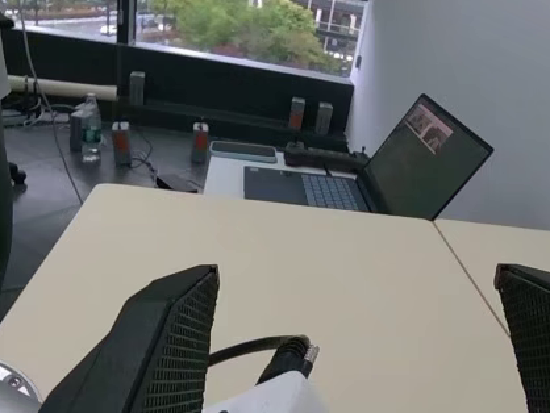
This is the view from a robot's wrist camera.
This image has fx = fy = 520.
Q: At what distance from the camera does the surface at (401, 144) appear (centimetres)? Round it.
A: 103 cm
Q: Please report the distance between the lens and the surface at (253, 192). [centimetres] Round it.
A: 91 cm
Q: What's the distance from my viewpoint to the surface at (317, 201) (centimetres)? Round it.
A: 91 cm
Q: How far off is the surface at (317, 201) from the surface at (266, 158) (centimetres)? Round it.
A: 17 cm
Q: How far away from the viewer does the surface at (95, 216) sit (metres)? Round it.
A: 0.54 m
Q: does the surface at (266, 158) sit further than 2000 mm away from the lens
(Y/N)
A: N
